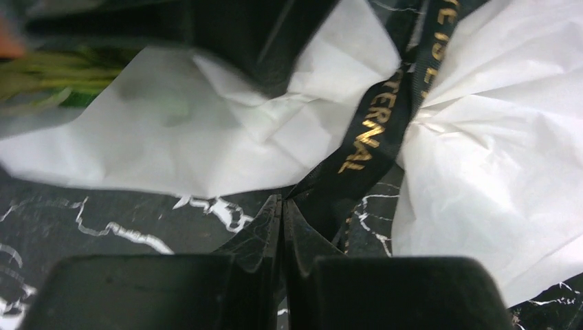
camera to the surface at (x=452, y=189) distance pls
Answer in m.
0.141 meters.

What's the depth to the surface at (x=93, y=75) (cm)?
14.3 centimeters.

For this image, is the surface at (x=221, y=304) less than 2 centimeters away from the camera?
No.

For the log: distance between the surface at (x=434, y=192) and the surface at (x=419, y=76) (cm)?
5.5 centimeters.

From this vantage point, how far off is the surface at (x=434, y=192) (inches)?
5.6 inches.

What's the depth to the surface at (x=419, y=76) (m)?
0.135 meters.

